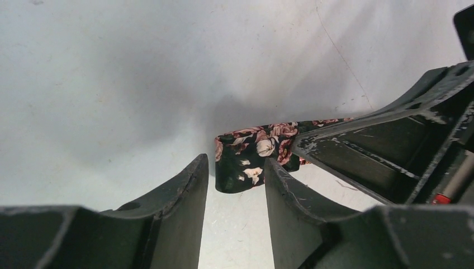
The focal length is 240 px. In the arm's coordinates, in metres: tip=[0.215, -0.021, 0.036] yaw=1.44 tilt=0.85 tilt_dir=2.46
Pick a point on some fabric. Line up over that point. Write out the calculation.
Fabric: at (252, 144)
Where the gripper would land: (227, 159)
Offset right in the picture ≈ 0.018 m
Offset up in the picture ≈ 0.008 m
Picture right, in the arm's axes = (cos(yaw), sin(yaw)) = (cos(1.44), sin(1.44)) = (0.130, 0.991)
Picture up, in the arm's axes = (-sin(yaw), cos(yaw)) = (-0.991, 0.130)
Move = offset right · picture right + offset up · picture up = 0.018 · (0.130, 0.991) + 0.008 · (-0.991, 0.130) = (-0.006, 0.019) m
New position = tip + move = (0.215, -0.021) + (-0.006, 0.019) = (0.209, -0.002) m
Distance to move = √((-0.006)² + 0.019²) = 0.01992 m
Lined up before the move (within 0.02 m)? 0.01992 < 0.02, so yes
